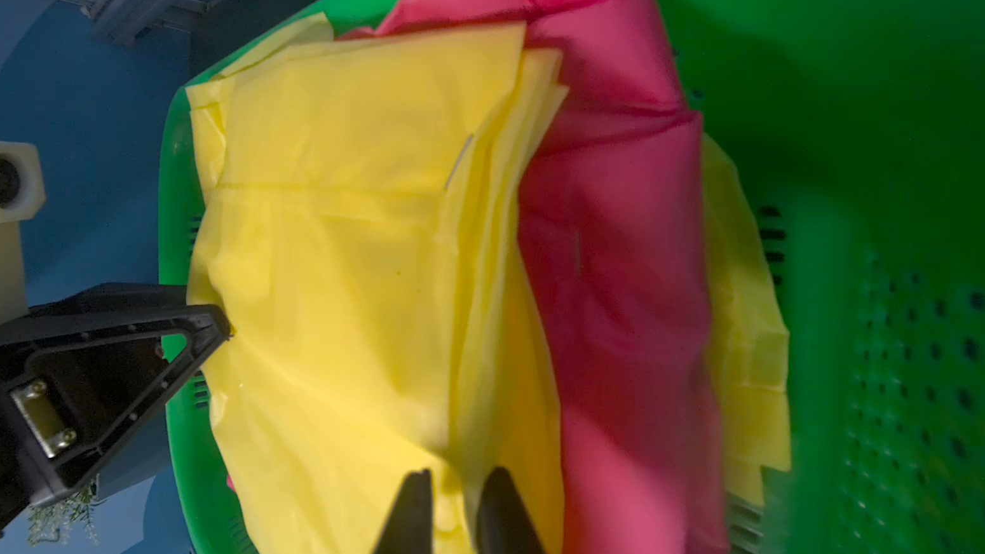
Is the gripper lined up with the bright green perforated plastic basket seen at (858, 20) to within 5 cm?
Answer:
Nope.
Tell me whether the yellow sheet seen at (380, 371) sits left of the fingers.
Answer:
Yep.
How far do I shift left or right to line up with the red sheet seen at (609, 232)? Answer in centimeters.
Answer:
To line the gripper up with the red sheet seen at (609, 232), it needs to move 3.6 cm right.
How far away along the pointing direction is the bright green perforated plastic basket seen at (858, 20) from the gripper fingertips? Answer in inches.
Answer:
Only counting the approach direction, the bright green perforated plastic basket seen at (858, 20) is forward of the fingertip plane by 1.0 in.
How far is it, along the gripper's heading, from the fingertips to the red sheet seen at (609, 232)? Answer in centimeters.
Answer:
The remaining forward travel before the fingers are even with the red sheet seen at (609, 232) is 2.2 cm.
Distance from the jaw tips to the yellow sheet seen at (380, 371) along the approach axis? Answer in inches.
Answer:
The forward offset of the yellow sheet seen at (380, 371) from the gripper's fingertips along the tool axis is 0.7 in.
